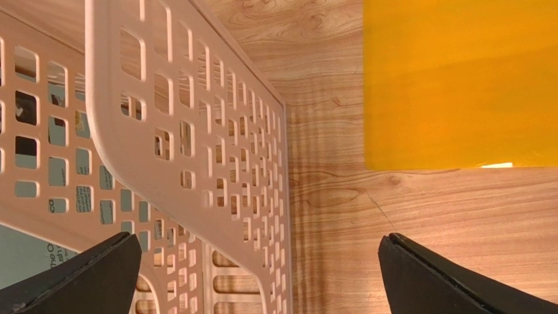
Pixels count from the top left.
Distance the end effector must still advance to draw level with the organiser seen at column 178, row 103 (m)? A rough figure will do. 0.05
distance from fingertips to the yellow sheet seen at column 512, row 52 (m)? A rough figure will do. 0.30
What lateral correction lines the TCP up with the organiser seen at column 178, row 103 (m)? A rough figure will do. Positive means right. -0.03
